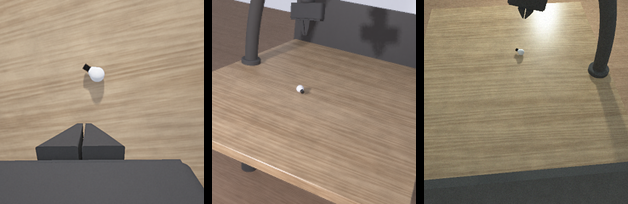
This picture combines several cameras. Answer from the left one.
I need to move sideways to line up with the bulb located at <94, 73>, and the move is 1.2 centimetres to the right.
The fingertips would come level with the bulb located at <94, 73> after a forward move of 19.1 centimetres.
